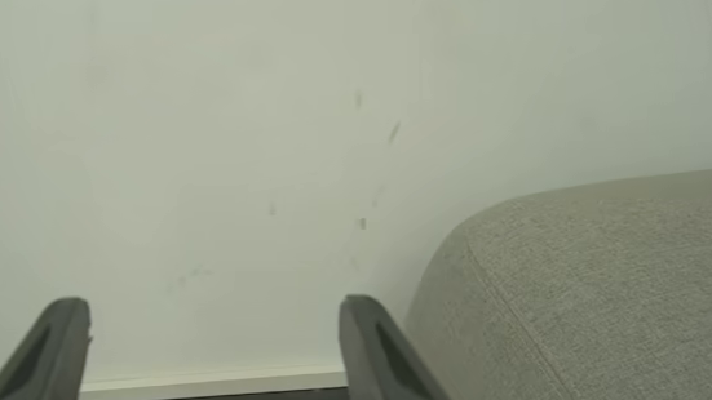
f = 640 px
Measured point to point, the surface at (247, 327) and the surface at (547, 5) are 16 inches apart.
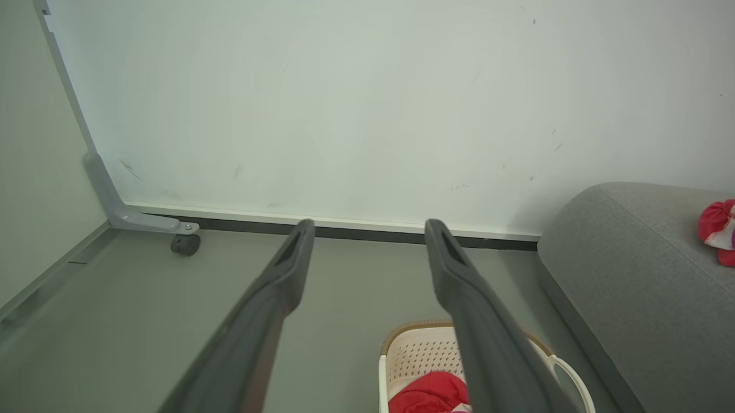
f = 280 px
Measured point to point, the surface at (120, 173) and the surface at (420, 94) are 28 inches apart.
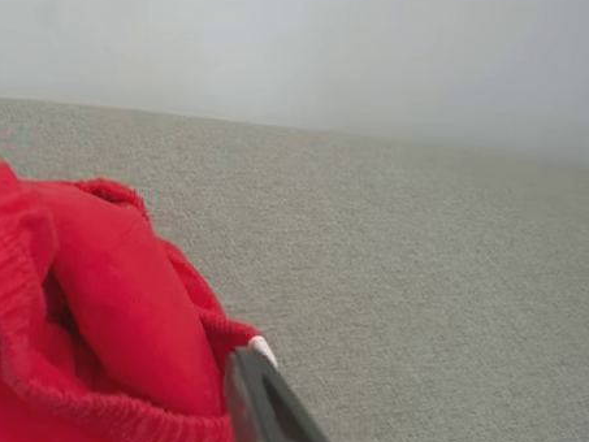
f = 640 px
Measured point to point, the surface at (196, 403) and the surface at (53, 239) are 2 inches apart.
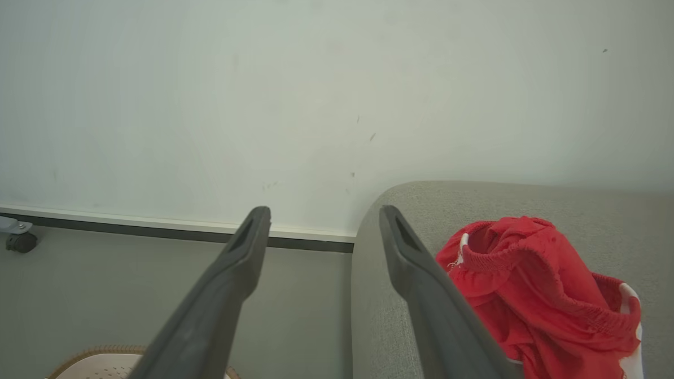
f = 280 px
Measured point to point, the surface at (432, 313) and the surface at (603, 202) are 19 inches apart.
